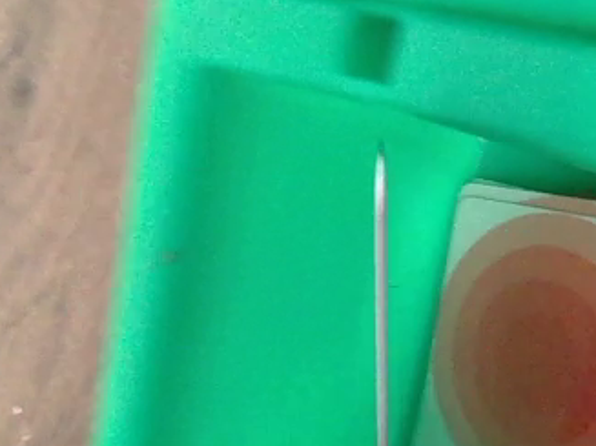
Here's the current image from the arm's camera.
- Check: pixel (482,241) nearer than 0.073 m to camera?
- No.
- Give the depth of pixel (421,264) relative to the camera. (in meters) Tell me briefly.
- The camera sees pixel (421,264) at a depth of 0.125 m.
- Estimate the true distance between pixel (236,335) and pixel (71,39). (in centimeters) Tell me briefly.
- The distance from pixel (236,335) to pixel (71,39) is 17.4 cm.
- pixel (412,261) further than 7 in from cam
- No.
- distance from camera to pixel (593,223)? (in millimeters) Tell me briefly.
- Pixel (593,223) appears at a camera distance of 108 mm.
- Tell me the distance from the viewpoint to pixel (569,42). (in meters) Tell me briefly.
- Pixel (569,42) lies at roughly 0.060 m from the camera.
